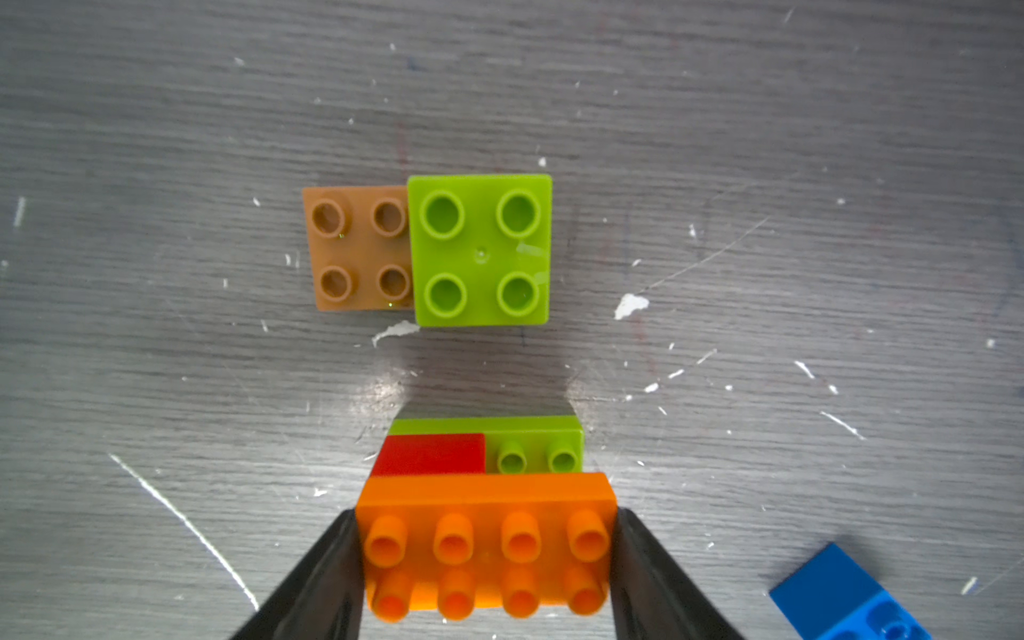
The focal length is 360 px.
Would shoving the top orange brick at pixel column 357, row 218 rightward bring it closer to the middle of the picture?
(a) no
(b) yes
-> (b)
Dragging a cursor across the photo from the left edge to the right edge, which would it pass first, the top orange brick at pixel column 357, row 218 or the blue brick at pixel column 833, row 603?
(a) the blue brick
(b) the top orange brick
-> (b)
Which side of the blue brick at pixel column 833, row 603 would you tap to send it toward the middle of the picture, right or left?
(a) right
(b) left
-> (a)
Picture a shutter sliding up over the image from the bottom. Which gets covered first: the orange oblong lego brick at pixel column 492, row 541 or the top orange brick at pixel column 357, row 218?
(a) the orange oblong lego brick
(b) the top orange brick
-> (a)
